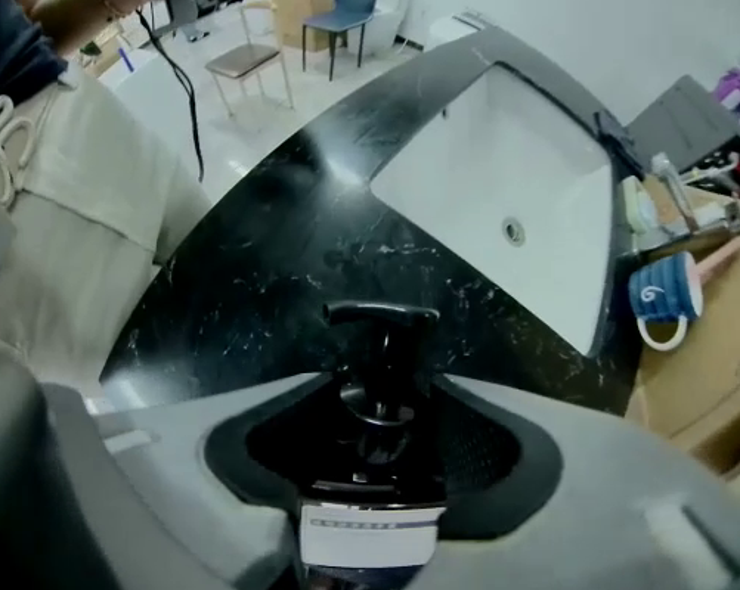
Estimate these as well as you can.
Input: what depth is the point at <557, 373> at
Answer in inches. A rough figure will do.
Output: Approximately 6 inches.
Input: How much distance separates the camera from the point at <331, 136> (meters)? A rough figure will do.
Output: 0.19 meters or so.
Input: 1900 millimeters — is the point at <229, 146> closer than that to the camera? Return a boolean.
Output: True
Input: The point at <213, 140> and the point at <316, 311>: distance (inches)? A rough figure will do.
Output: Straight line: 69 inches.
